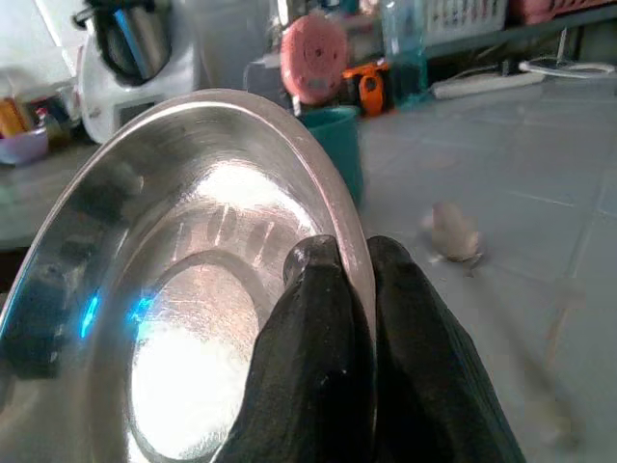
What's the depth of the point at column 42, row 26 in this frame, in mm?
about 1029 millimeters
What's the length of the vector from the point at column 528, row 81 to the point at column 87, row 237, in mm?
about 742 millimeters
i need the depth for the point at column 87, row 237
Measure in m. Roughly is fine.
about 0.17 meters
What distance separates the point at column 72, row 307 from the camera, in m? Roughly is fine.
about 0.17 meters
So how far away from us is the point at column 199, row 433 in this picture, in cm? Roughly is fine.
about 12 centimeters
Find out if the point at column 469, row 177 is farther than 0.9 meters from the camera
no
